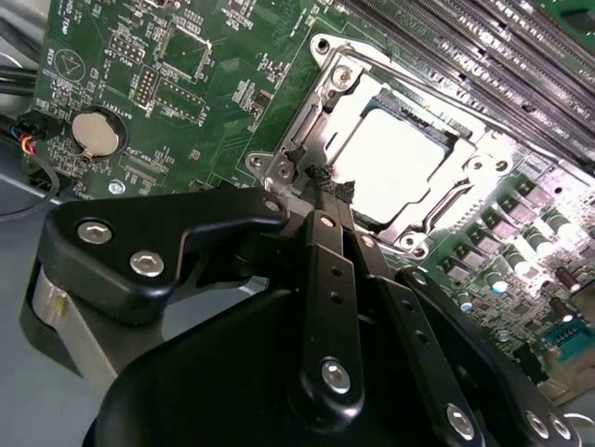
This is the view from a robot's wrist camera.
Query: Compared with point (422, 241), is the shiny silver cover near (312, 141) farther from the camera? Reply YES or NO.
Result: NO
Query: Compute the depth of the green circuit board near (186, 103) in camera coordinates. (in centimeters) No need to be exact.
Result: Roughly 16 centimeters.
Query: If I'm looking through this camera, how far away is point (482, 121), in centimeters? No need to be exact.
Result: That's 15 centimeters.
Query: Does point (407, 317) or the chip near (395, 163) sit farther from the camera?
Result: Farther: the chip near (395, 163)
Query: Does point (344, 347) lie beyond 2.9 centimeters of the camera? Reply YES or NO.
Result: YES
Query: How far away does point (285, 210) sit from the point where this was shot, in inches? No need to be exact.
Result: That's 5 inches.
